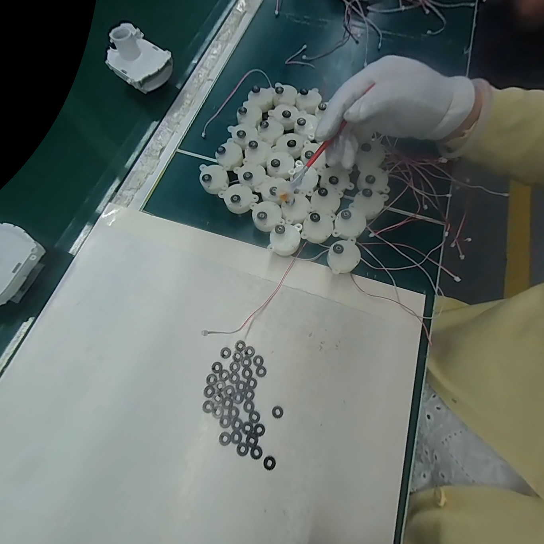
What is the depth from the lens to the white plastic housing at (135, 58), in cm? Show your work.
Edge pixels: (108, 34), (169, 78)
Physical size across the line of sight ≈ 10.5 cm
Size in the image = √((169 − 108)² + (78 − 34)²) = 75 px
Focal length ≈ 250 px
Distance from the camera = focal length × physical size ÷ size in the image = 250 × 10.5 ÷ 75 = 35.0 cm
